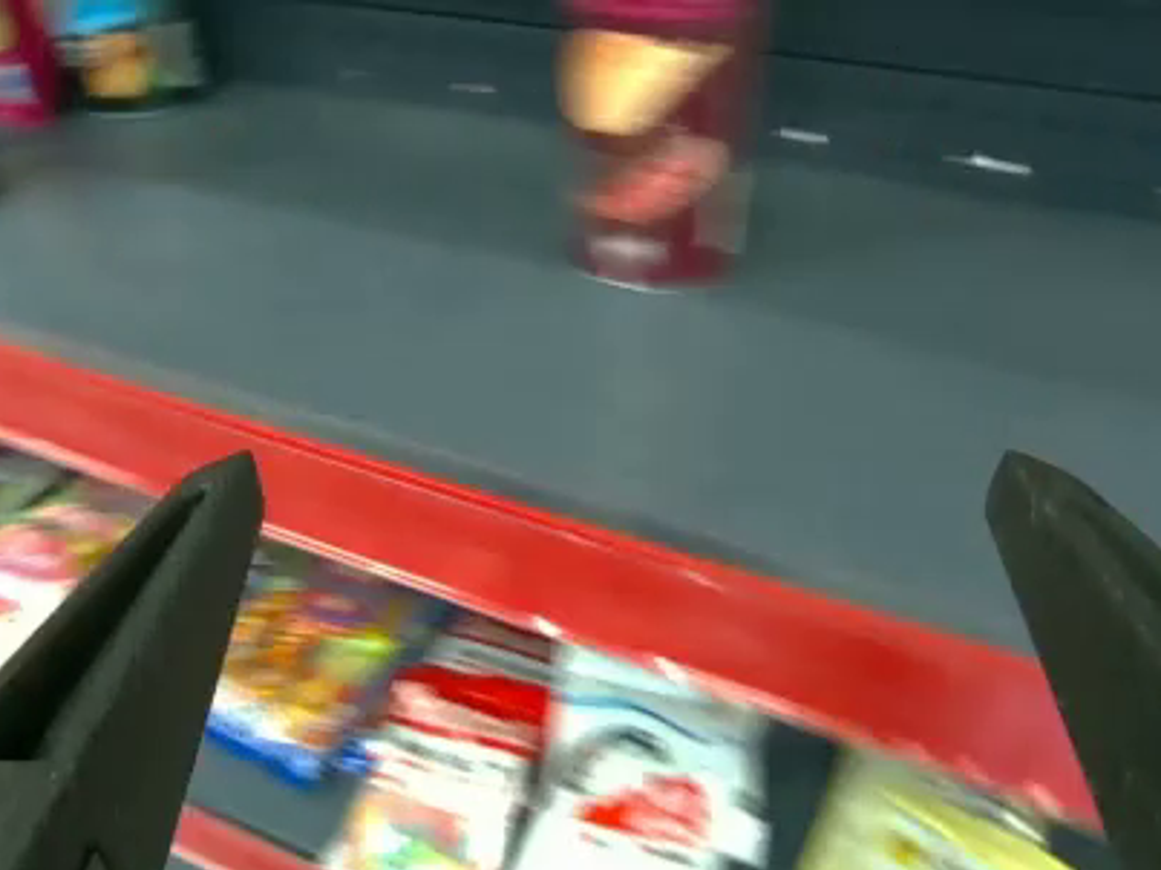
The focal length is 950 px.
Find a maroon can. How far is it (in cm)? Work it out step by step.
Pixel: (661, 56)
Opposite edges: (580, 144), (744, 144)
Apparent size = 744 − 580 = 164 px
True size ≈ 6.3 cm
Depth = focal length × true size / apparent size = 950 × 6.3 / 164 = 36.5 cm
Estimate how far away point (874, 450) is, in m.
0.32
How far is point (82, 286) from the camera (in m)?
0.41
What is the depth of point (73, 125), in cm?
55.7
